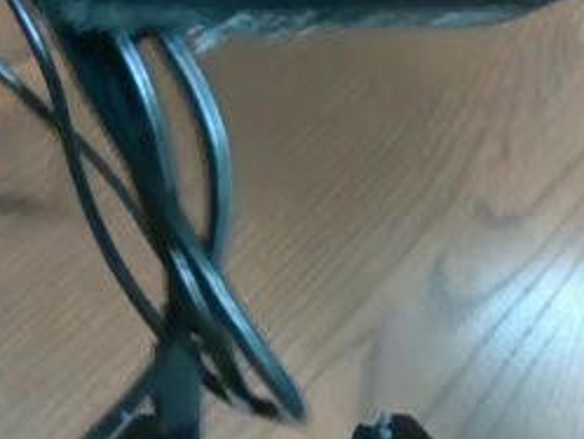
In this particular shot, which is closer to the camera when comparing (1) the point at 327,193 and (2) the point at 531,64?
(1) the point at 327,193

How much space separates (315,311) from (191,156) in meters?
0.094

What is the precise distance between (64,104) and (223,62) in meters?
0.091

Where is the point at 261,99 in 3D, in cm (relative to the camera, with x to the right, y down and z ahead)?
(-1.5, -6.0, 37.9)

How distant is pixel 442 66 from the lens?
486mm

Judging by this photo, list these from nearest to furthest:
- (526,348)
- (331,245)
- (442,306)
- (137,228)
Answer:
(137,228), (331,245), (442,306), (526,348)

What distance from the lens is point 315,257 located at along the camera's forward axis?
0.375 metres

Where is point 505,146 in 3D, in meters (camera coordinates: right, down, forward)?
(0.141, -0.049, 0.507)

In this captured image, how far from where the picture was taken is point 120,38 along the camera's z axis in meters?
0.117

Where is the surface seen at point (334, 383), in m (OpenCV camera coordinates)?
(0.020, 0.076, 0.361)

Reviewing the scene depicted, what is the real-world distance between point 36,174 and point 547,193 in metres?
0.358

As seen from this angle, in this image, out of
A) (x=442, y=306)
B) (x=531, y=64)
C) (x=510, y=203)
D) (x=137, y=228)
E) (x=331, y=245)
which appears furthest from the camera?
(x=531, y=64)

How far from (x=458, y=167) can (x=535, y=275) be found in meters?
0.088

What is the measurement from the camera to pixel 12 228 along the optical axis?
0.283 metres

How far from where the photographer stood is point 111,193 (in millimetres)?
312

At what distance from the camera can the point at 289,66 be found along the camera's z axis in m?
0.398

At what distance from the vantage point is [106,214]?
0.309m

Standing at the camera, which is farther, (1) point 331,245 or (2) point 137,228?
(1) point 331,245

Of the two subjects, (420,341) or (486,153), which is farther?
(486,153)

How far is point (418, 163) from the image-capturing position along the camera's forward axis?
444mm

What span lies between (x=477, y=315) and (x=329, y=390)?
0.125 metres

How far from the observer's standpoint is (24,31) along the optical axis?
0.305 meters

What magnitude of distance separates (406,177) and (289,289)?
116mm
